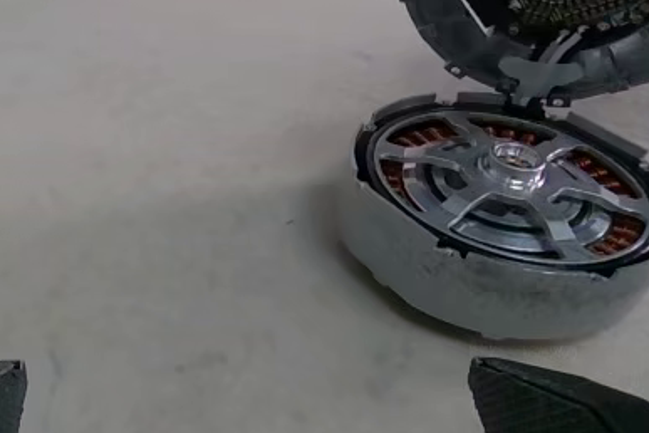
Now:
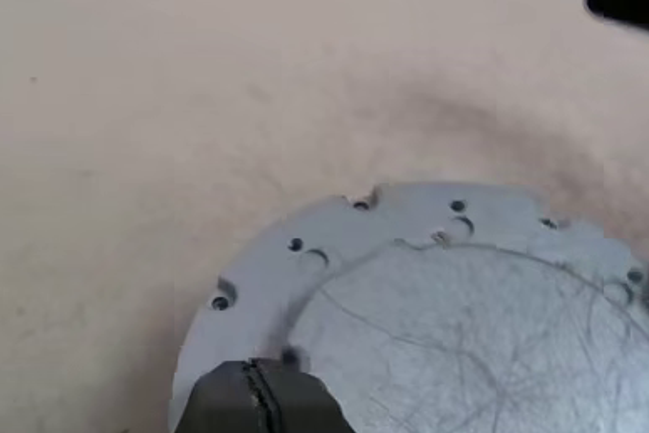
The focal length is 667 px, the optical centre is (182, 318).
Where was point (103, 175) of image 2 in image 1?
[260, 84]
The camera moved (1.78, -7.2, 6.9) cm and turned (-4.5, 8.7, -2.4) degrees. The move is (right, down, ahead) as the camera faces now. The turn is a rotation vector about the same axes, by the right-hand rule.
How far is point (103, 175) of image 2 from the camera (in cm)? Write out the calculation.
In image 1: (260, 84)
Lens distortion: small
With the camera's turn undone = (260, 84) rotated by (4.5, -8.7, 2.4) degrees = (170, 27)
Shift in y = 27 - 175 = -148 px
Pixels from centre = 27 - 318 = -291 px
Depth = (focal length · move down - pixels from centre · move ahead) / shift = (667 · (-7.2) - (-291) · 6.9) / (-148) = (-4802.4 - (-2007.9)) / (-148) = -2794.5 / (-148) = 18.9 cm
